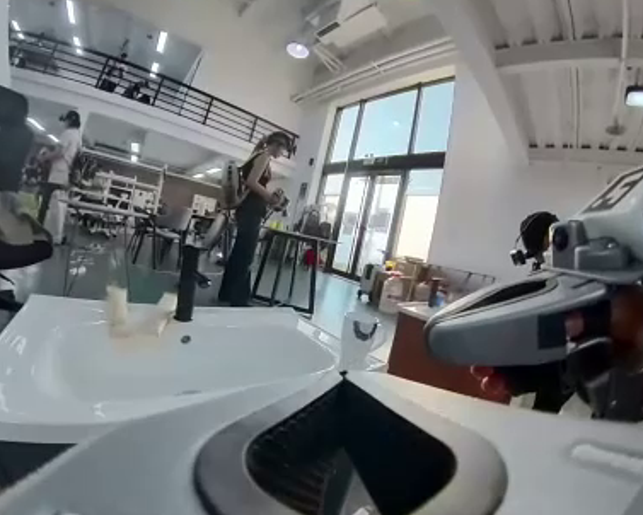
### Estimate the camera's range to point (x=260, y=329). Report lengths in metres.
0.647 m

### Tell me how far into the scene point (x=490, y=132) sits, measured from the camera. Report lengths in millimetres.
3188 mm

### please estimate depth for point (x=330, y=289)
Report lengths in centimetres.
404.9 cm

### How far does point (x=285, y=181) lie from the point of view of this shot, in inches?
281.4 in

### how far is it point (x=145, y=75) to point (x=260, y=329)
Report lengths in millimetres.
7421 mm

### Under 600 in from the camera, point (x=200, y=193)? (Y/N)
Y

